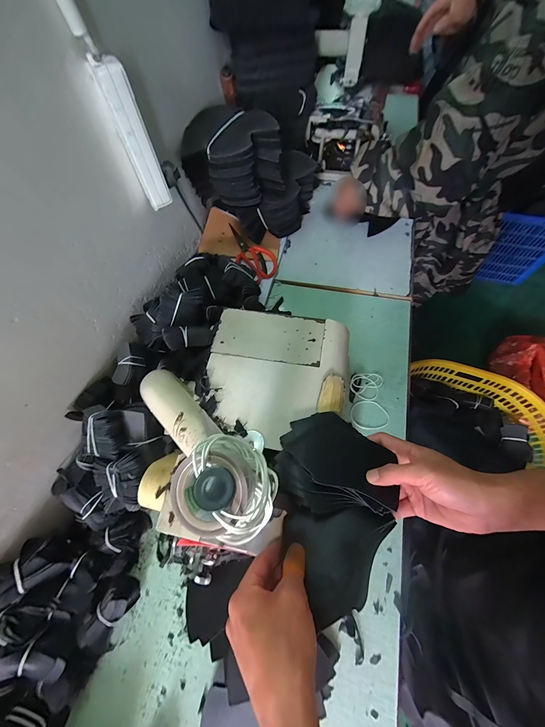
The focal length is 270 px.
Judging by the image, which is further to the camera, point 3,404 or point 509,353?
point 509,353

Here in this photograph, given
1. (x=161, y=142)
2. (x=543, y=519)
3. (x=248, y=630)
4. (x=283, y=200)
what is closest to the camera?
(x=248, y=630)

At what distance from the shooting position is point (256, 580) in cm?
25.5

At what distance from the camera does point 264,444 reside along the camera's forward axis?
36.6 centimetres

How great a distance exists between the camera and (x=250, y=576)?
0.260 m

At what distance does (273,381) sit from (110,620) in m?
0.416

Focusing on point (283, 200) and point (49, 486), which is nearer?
point (49, 486)

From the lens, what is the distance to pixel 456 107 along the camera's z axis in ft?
1.365

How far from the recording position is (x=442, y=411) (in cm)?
101.8

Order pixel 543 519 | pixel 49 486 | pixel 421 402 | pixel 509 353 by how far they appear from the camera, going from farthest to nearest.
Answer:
pixel 509 353
pixel 421 402
pixel 49 486
pixel 543 519

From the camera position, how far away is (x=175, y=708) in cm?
36.0

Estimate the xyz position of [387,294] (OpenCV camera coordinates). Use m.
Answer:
(0.266, -0.160, 0.619)

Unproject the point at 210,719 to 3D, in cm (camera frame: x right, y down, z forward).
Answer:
(-7.9, 45.6, 34.3)

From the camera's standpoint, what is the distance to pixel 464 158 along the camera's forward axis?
0.449m

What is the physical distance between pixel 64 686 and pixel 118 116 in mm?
742

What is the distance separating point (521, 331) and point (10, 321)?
86.17 inches

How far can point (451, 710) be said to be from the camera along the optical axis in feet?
1.015

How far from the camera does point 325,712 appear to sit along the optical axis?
34.3 cm

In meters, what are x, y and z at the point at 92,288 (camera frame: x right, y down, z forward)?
(-0.282, -0.117, 0.418)

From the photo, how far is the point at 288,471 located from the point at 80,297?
0.393 meters

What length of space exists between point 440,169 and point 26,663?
94.4cm

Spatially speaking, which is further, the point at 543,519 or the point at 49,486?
the point at 49,486

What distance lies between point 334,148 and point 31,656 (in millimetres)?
1175
